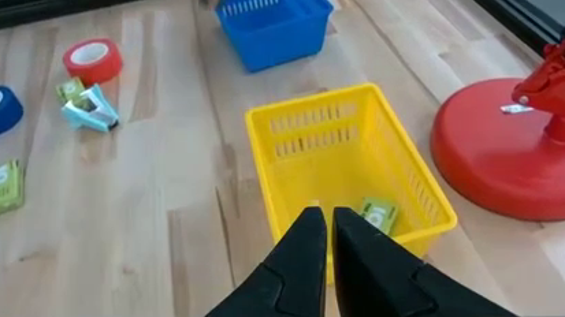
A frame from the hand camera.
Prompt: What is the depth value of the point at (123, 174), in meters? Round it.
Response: 0.40 m

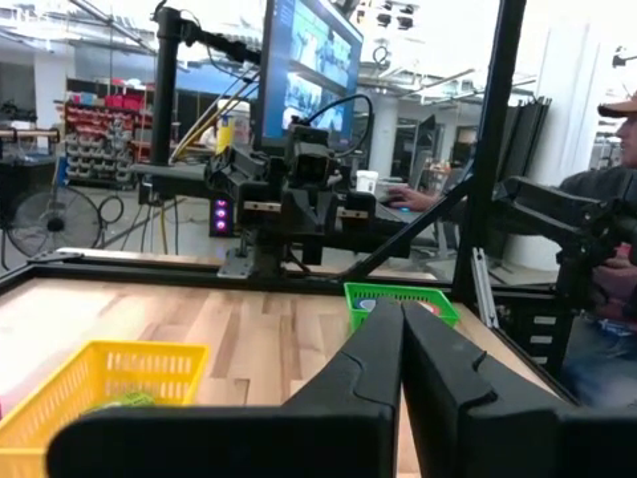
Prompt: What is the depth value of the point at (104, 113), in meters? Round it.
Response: 3.83 m

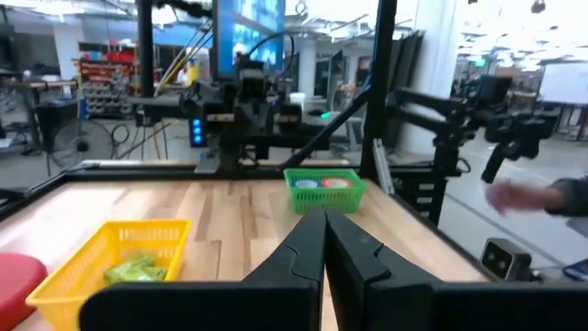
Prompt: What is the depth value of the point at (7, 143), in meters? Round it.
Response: 3.33 m

